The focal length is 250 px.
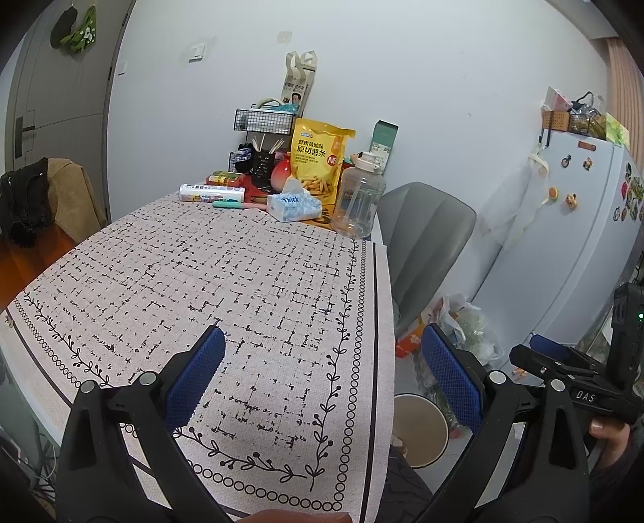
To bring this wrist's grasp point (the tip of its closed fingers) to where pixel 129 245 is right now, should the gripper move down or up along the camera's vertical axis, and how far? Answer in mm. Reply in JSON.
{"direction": "up", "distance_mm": 61}

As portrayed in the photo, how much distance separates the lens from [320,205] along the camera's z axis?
2.318 feet

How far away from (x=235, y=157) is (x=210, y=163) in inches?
11.17

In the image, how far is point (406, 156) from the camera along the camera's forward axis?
96.3cm

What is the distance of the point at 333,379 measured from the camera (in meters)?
0.289

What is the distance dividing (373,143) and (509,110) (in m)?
0.717

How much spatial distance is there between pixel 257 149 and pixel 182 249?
60.8cm

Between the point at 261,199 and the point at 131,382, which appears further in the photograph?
the point at 261,199

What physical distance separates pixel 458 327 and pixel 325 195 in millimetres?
799

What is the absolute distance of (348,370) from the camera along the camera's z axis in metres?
0.306

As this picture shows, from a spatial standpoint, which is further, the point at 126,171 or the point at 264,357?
the point at 126,171

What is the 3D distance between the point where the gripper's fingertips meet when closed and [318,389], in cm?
18.9

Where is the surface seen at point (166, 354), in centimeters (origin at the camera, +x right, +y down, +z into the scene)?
(-19.6, 12.2, 25.1)

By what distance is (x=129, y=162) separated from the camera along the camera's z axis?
1180 mm

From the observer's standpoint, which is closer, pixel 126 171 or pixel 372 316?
pixel 372 316

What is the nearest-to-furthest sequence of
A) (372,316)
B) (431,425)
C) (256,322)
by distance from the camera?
(256,322) < (372,316) < (431,425)

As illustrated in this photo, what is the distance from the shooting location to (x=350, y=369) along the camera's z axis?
1.010 ft

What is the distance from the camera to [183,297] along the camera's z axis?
34.1cm

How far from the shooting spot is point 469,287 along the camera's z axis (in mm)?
1196

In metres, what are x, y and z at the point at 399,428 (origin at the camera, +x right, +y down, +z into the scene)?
(0.268, 0.587, 0.672)

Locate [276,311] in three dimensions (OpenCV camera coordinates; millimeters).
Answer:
(-69, 83, 371)

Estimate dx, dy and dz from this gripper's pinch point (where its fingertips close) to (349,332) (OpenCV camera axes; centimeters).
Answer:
(4.3, 8.1, 23.7)

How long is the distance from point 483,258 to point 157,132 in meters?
1.950

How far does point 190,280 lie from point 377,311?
13.10 inches

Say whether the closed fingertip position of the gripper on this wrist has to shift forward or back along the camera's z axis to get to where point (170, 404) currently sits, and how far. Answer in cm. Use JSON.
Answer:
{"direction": "back", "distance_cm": 7.2}

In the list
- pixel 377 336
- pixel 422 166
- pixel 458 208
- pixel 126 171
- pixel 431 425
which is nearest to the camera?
pixel 377 336

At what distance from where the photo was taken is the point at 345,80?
0.850m
